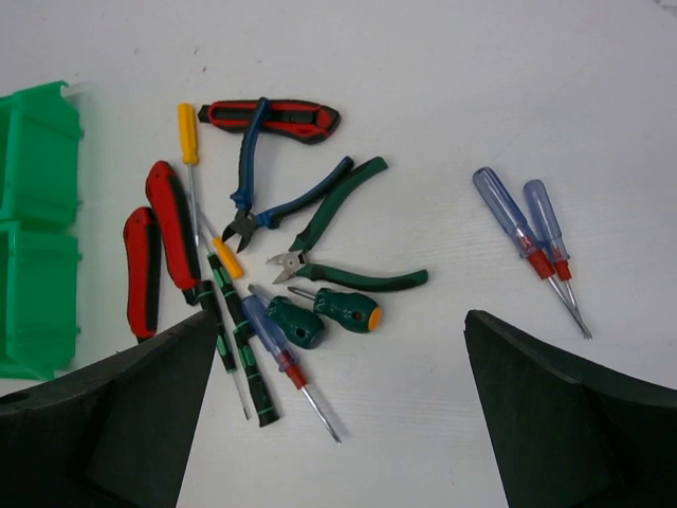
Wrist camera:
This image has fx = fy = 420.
Which word, left or right, makes 'the yellow-handled screwdriver at (x=189, y=133) is not to the ___ of the gripper' false from the camera's view?
A: right
B: left
Answer: B
Scanning this image right to left, as in Arabic, would you reach the yellow-handled screwdriver at (x=189, y=133) after or before the centre?
A: after
B: before
Answer: A
